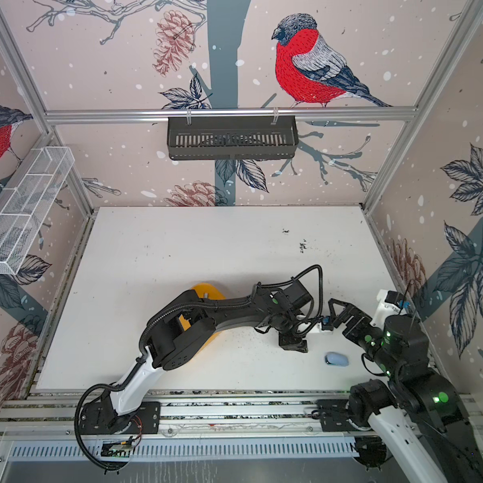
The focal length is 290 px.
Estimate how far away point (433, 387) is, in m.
0.495
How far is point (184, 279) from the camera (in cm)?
102.4
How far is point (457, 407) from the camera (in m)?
0.482
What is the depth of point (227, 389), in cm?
80.6
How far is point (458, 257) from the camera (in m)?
0.789
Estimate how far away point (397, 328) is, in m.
0.532
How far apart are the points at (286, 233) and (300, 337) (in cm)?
47.6
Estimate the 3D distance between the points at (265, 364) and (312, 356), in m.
0.140
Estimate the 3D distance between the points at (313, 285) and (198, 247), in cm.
47.0
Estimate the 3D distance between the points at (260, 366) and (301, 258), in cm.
42.8
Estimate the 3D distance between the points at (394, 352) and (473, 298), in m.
0.393
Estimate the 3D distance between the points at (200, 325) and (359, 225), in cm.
92.6
